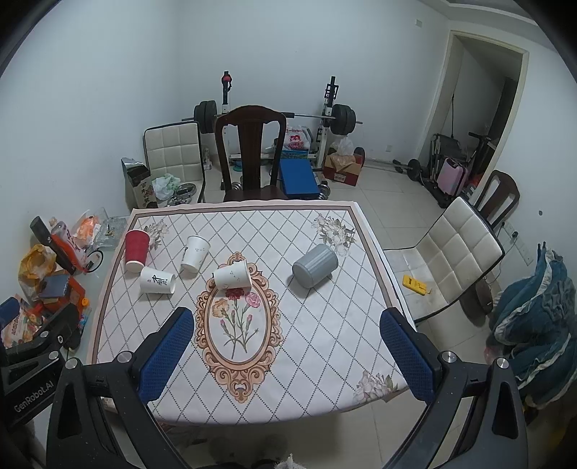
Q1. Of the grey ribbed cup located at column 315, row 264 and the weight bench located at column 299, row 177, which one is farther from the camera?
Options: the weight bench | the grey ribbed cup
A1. the weight bench

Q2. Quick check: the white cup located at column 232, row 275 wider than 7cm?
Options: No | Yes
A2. No

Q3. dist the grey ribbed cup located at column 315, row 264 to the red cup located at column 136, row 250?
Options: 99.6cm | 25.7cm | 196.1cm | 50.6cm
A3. 50.6cm

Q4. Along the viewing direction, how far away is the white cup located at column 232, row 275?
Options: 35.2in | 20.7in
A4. 20.7in

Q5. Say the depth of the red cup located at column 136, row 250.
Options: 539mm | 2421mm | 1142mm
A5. 539mm

